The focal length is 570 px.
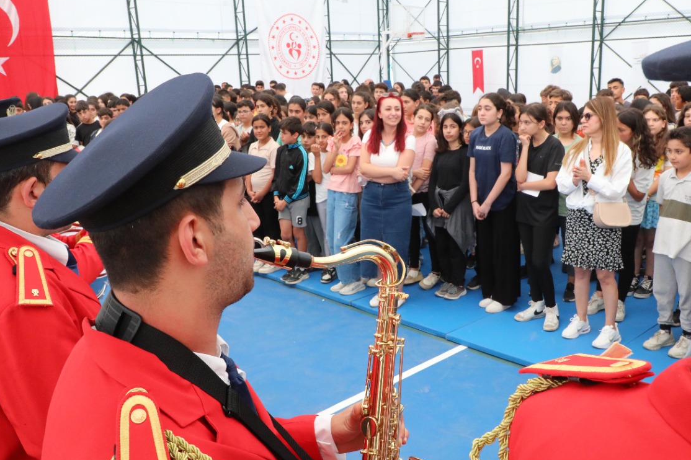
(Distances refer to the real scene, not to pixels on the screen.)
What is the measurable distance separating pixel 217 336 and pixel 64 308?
80 cm

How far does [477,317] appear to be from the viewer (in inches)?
214

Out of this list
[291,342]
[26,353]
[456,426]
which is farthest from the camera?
[291,342]

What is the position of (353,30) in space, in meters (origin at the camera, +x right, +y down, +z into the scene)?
(0.33, -7.08, 20.37)

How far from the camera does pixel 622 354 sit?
1209mm

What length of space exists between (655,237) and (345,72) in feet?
56.4

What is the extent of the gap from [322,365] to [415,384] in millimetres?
853

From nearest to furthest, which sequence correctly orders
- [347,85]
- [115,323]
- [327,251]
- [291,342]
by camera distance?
[115,323] → [291,342] → [327,251] → [347,85]

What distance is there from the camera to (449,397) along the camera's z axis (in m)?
4.14

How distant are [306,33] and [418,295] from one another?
34.9 feet

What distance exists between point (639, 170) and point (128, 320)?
15.8 ft

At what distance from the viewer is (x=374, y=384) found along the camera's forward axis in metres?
1.91

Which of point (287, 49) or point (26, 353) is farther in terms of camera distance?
point (287, 49)

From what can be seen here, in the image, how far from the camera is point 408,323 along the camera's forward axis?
5.44 metres

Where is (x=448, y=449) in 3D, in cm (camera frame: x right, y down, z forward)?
(65, 138, 354)

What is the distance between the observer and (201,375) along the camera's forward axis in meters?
1.27

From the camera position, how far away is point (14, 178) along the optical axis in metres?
2.13

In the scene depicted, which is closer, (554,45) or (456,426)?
(456,426)

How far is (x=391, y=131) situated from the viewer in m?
5.67

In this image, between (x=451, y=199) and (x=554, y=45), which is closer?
(x=451, y=199)

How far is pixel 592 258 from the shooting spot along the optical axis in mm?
4452

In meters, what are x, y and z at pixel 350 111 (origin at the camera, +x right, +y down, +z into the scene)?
(0.06, -1.25, 6.10)

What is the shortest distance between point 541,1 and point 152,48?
1108 centimetres
